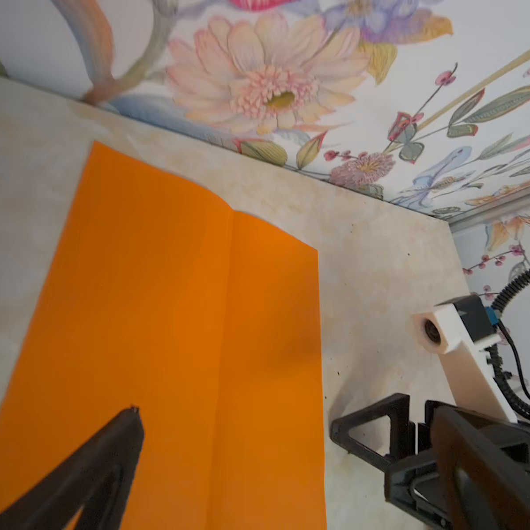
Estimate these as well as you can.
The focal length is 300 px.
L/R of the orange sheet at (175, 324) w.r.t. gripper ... left
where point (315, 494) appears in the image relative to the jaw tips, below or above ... below
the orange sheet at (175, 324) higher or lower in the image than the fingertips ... higher
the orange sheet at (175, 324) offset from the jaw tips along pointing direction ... 9cm
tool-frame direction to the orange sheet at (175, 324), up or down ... down
